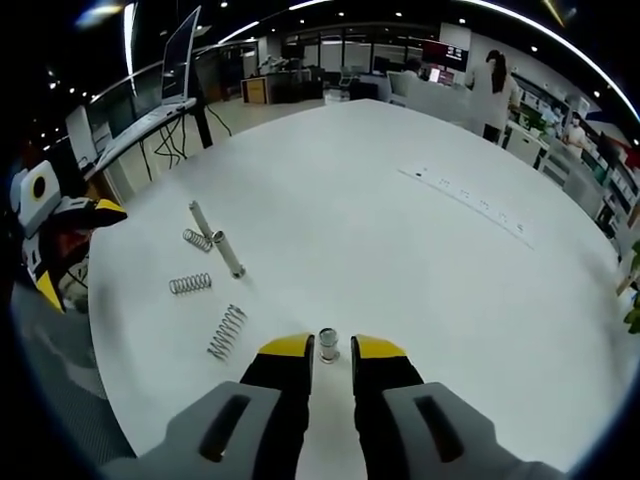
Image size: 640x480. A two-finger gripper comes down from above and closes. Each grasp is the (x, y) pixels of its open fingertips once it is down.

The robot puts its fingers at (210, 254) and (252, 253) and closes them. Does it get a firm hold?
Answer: Yes

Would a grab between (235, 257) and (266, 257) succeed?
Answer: No

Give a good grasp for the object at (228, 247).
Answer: [[216, 255], [244, 256]]

